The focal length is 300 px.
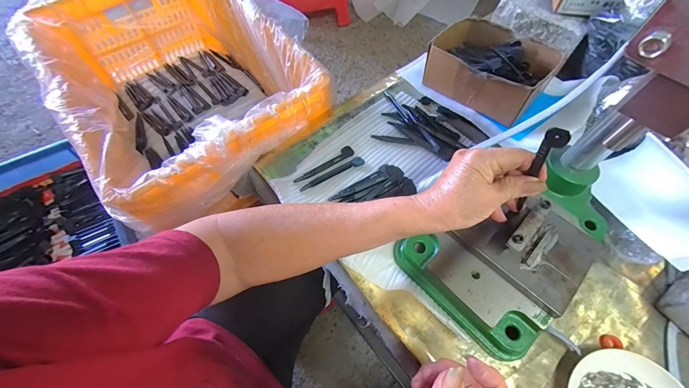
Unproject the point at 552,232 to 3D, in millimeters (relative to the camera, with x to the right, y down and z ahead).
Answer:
(221, 41, 318)

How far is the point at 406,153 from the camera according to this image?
428 millimetres

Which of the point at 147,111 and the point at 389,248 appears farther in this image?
the point at 147,111

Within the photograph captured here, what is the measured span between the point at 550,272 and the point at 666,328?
15.2 cm

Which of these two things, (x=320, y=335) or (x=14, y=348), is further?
(x=320, y=335)

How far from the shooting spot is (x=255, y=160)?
430mm

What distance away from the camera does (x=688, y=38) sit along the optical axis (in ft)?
0.450

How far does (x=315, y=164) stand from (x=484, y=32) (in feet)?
1.128

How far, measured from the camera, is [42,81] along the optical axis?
0.423 meters

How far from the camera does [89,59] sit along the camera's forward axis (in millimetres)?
583

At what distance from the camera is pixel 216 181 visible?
407mm

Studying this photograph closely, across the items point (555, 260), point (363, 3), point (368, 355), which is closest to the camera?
point (555, 260)

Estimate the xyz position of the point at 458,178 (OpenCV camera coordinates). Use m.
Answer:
(0.101, -0.013, 0.265)

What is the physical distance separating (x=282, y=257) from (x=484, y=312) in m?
0.203

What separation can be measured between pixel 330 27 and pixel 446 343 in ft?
4.585

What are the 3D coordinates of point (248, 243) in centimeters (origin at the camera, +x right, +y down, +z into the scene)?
(-8.5, 4.4, 26.6)

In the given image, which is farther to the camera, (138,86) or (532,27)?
(138,86)

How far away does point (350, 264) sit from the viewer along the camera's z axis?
33.9cm

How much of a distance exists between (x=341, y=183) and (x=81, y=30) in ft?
1.827

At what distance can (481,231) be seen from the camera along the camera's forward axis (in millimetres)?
321

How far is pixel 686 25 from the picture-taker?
136 millimetres

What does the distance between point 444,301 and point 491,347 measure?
5.9cm

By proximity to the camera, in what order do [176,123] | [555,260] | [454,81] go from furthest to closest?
[176,123]
[454,81]
[555,260]
